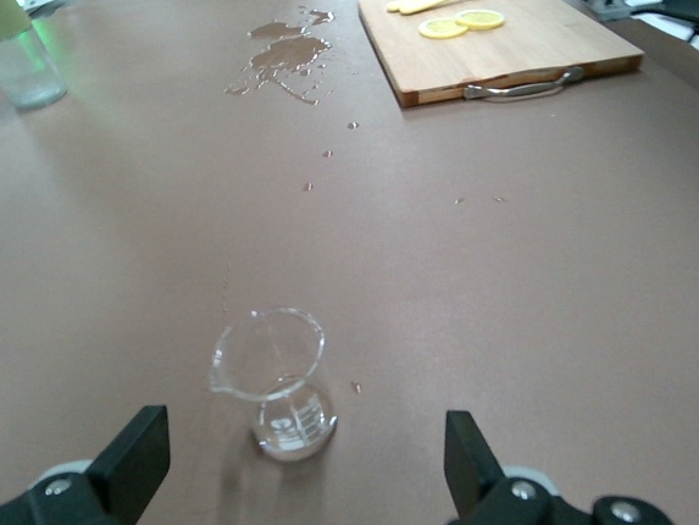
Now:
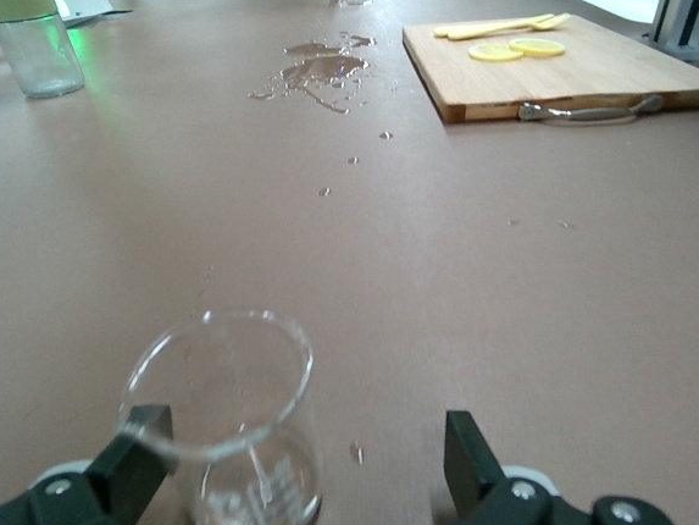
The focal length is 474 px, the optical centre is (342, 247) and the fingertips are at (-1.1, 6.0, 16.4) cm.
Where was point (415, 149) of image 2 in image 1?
[378, 137]
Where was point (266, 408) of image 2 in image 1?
[297, 367]
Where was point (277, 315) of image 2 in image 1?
[298, 310]
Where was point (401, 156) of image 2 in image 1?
[368, 146]
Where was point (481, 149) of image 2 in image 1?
[433, 132]
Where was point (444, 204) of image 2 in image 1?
[407, 190]
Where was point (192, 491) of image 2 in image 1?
[251, 419]
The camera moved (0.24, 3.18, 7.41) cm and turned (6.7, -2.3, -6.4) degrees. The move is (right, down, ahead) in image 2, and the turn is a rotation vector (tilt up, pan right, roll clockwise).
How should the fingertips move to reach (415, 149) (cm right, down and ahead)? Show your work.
Same point in image 1: (378, 137)
Lens distortion: small
Corrected for the turn = (378, 137) rotated by (-6.7, 2.3, 6.4) degrees = (405, 199)
Shift in y = 199 − 149 = 50 px
Pixels from centre = 199 − 247 = -48 px
Depth = (focal length × move down − pixels from centre × move ahead) ÷ shift = (474 × 3.18 − (-48) × 7.41) ÷ 50 = (1507.32 − (-355.68)) ÷ 50 = 1863 ÷ 50 = 37.3 cm
Right of the camera = (x − centre x) × depth ÷ focal length = (415 − 342) × 37.3 ÷ 474 = 5.7 cm
Down from the camera = (y − centre y) × depth ÷ focal length = (149 − 247) × 37.3 ÷ 474 = -7.7 cm
Offset = (right, down, depth) − fingertips = (5.7, -7.7, 37.3) − (-1.1, 6.0, 16.4) = (6.8, -13.7, 20.9) cm
Between the fingers? no
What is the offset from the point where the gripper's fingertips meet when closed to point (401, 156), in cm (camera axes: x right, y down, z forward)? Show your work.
Same point in image 1: (368, 146)
Lens distortion: small
Corrected for the turn = (368, 146) rotated by (-6.7, 2.3, 6.4) degrees = (394, 207)
Shift in y = 207 − 156 = 51 px
Pixels from centre = 207 − 247 = -40 px
Depth = (focal length × move down − pixels from centre × move ahead) ÷ shift = (474 × 3.18 − (-40) × 7.41) ÷ 51 = (1507.32 − (-296.4)) ÷ 51 = 1803.72 ÷ 51 = 35.4 cm
Right of the camera = (x − centre x) × depth ÷ focal length = (401 − 342) × 35.4 ÷ 474 = 4.4 cm
Down from the camera = (y − centre y) × depth ÷ focal length = (156 − 247) × 35.4 ÷ 474 = -6.8 cm
Offset = (right, down, depth) − fingertips = (4.4, -6.8, 35.4) − (-1.1, 6.0, 16.4) = (5.5, -12.8, 19.0) cm
Between the fingers? no
